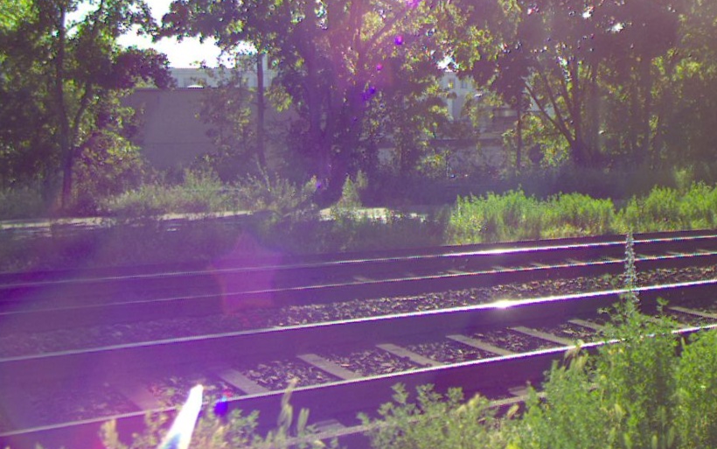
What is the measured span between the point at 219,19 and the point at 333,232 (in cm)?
776

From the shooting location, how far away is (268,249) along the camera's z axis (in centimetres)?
1056

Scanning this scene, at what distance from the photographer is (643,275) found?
30.7 ft

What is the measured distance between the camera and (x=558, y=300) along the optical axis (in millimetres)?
7859

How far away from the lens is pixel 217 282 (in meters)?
9.23

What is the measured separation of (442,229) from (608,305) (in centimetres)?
448

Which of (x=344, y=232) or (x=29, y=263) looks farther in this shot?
(x=344, y=232)

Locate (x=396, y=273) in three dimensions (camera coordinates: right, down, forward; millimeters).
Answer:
(384, 463, 8798)

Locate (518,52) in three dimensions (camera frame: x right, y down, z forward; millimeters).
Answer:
(5773, -5957, 30847)

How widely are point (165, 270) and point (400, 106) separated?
2311 cm

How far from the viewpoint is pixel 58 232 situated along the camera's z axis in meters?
9.75

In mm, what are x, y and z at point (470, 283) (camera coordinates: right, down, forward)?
(1073, 527, 8357)

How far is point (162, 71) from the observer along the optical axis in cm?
1827

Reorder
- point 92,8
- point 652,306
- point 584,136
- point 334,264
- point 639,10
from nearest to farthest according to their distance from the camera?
point 652,306 → point 334,264 → point 92,8 → point 639,10 → point 584,136

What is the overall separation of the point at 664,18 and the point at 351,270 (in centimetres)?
2324

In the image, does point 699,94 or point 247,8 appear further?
point 699,94

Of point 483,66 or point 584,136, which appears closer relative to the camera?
point 483,66

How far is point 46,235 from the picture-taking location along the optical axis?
10006 mm

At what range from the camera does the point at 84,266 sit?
367 inches

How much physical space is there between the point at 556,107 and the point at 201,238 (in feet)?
104

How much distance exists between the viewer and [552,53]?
30668 millimetres

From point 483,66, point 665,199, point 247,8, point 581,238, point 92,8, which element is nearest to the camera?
point 581,238

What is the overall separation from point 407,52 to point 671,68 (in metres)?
21.4
